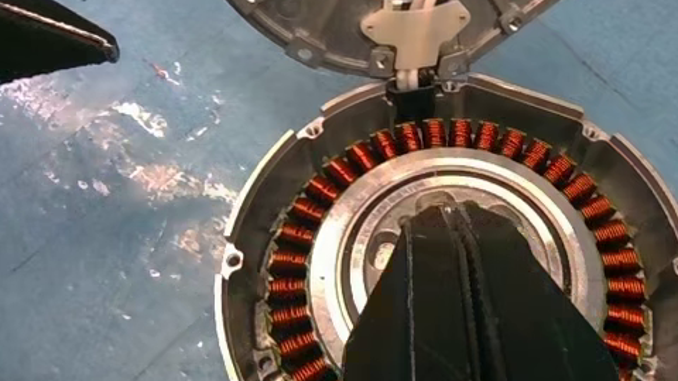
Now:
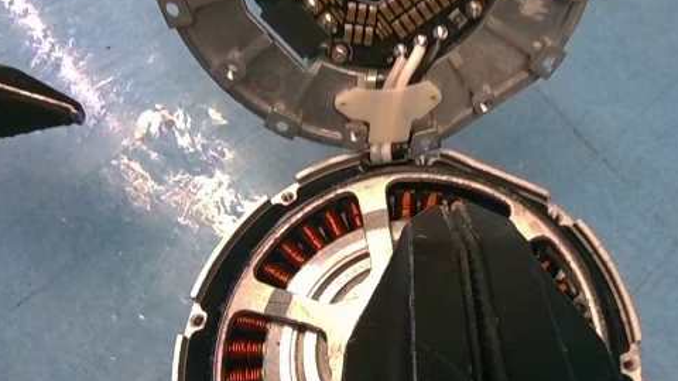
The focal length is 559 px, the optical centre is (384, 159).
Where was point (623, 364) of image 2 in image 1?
[677, 268]
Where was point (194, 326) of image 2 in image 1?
[231, 266]
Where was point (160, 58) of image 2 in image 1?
[142, 8]
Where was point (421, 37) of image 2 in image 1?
out of view
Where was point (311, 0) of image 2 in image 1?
out of view
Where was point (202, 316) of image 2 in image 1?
[238, 256]
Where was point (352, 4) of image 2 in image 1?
out of view
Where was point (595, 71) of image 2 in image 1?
[597, 4]
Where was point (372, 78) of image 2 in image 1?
[397, 0]
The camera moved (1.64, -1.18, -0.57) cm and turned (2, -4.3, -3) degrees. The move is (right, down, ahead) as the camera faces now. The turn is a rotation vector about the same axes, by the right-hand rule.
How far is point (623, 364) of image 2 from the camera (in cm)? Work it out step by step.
Match in image 1: (677, 268)
Lens distortion: small
Without the rotation = (677, 268) rotated by (-2, 4.3, 3) degrees = (728, 311)
Disparity in x = 728 - 623 = 105 px
Pixels from centre = 728 - 384 = 344 px
Depth = (focal length * move right - pixels from centre * move ahead) / disparity = (559 * 1.64 - 344 * (-0.57)) / 105 = (916.76 - (-196.08)) / 105 = 1112.84 / 105 = 10.6 cm
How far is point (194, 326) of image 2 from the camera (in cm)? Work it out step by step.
Match in image 1: (231, 266)
Lens distortion: small
Without the rotation = (231, 266) rotated by (-2, 4.3, 3) degrees = (269, 277)
Disparity in x = 269 - 194 = 75 px
Pixels from centre = 269 - 384 = -115 px
Depth = (focal length * move right - pixels from centre * move ahead) / disparity = (559 * 1.64 - (-115) * (-0.57)) / 75 = (916.76 - 65.55) / 75 = 851.21 / 75 = 11.3 cm
